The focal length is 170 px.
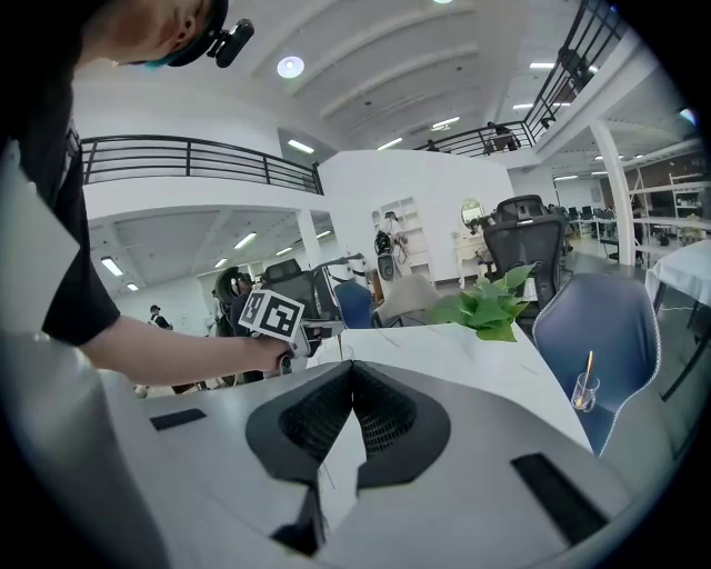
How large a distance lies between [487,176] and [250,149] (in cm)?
437.8

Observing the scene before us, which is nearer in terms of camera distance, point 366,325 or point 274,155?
point 366,325

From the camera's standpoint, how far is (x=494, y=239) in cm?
87.1

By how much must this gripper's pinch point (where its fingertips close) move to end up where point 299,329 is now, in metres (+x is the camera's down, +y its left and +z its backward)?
(0.022, 0.082, -0.144)

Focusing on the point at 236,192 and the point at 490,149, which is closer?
the point at 236,192

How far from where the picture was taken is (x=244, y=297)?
0.658 meters

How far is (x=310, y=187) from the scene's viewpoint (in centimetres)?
377.6

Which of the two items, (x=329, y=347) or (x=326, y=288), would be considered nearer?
(x=329, y=347)

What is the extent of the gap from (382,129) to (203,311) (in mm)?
9653

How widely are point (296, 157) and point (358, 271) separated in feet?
14.793

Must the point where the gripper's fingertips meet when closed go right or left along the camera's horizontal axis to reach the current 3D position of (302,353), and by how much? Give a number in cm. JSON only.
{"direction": "left", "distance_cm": 7.9}

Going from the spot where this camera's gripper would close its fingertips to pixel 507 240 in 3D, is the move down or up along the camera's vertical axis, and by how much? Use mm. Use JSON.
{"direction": "up", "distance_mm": 311}

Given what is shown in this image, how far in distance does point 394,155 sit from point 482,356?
3.763m

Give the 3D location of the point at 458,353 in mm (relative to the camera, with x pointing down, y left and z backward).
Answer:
(173, -244, -348)

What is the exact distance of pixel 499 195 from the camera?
7.399ft

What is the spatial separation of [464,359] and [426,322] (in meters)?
1.836

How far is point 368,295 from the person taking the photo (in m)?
1.683

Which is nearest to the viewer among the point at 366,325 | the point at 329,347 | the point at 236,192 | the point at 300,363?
the point at 300,363

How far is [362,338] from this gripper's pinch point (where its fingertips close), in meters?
0.488

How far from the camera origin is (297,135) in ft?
12.088

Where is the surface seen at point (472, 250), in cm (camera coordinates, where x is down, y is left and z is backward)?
(-54.1, -200.8, -253.2)

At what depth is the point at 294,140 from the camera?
13.741 feet

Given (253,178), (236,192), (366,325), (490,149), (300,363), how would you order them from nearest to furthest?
(300,363) → (366,325) → (236,192) → (253,178) → (490,149)

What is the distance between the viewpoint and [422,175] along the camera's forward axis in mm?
2733

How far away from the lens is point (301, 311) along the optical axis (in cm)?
25.7

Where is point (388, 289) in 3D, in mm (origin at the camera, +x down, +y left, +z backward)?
(144, -612, -3154)

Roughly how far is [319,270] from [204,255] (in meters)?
4.005
